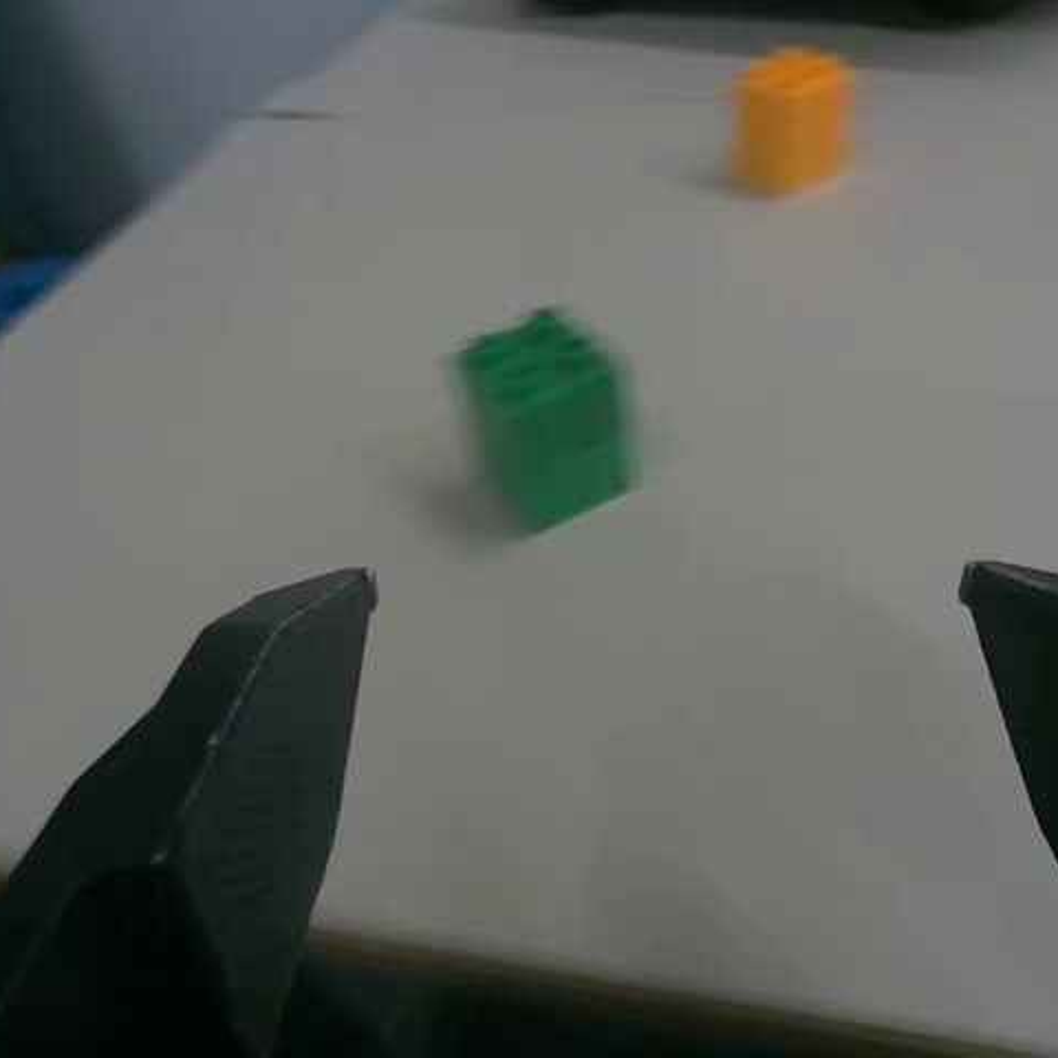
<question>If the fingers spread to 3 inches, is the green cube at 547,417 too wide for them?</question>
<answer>No</answer>
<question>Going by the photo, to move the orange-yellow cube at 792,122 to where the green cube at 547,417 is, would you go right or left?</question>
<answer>left</answer>
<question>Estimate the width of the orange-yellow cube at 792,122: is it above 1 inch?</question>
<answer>Yes</answer>
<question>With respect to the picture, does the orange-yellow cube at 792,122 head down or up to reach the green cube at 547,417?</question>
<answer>down</answer>
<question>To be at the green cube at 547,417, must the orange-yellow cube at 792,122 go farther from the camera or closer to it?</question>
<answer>closer</answer>
